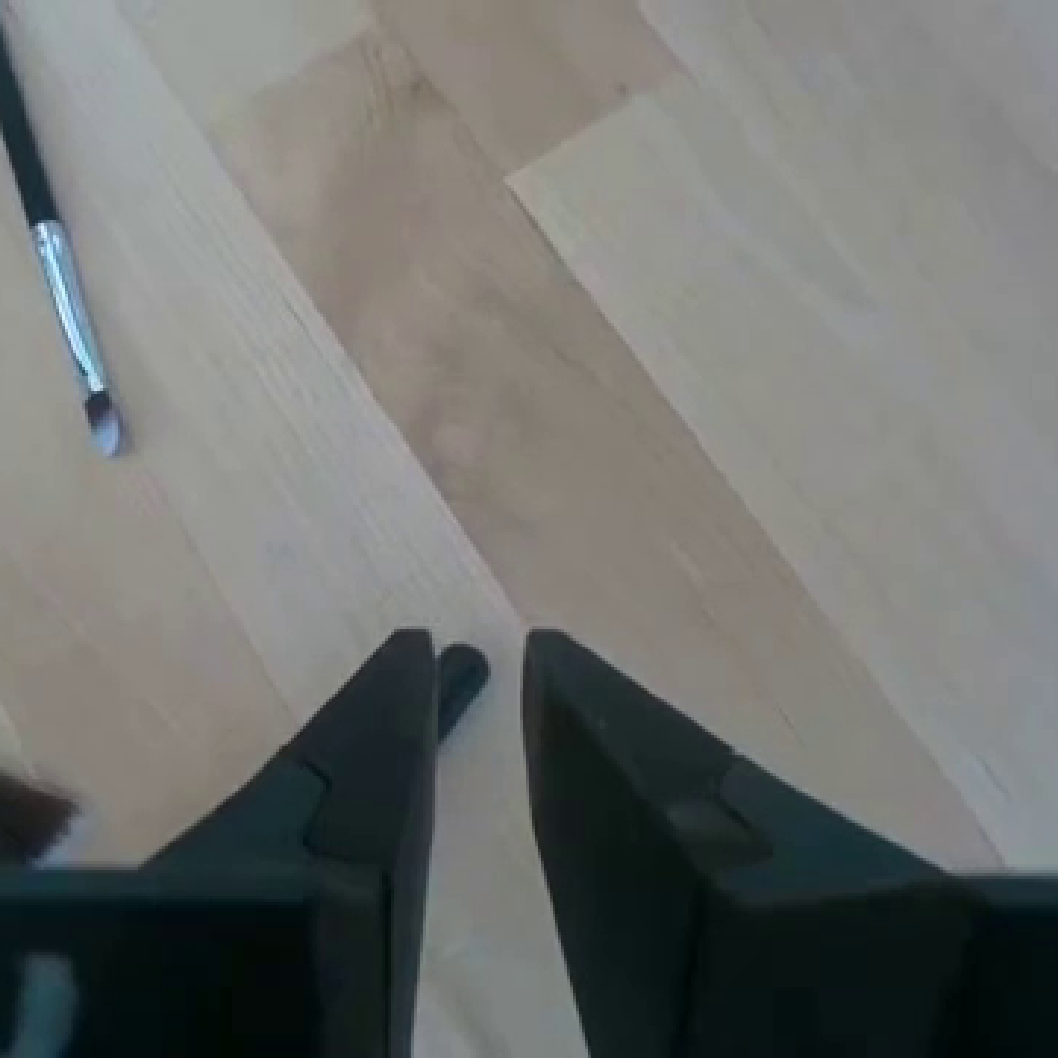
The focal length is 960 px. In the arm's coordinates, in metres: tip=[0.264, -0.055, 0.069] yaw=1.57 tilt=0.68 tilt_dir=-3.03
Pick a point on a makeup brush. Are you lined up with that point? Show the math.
Makeup brush: at (462, 683)
Spot straight below the gripper: (491, 746)
Error right in the image ≈ -0.005 m
Error up in the image ≈ 0.010 m
Image right, in the arm's axes = (cos(yaw), sin(yaw)) = (cos(1.57), sin(1.57)) = (0.001, 1.000)
Image up, in the arm's axes = (-sin(yaw), cos(yaw)) = (-1.000, 0.001)
Move = error right × image right + error up × image up = -0.005 × (0.001, 1.000) + 0.010 × (-1.000, 0.001) = (-0.010, -0.005) m
New position = tip + move = (0.264, -0.055) + (-0.010, -0.005) = (0.254, -0.060) m
Distance to move = √((-0.010)² + (-0.005)²) = 0.011 m
Lined up (within 0.02 m)? 0.011 < 0.02, so yes
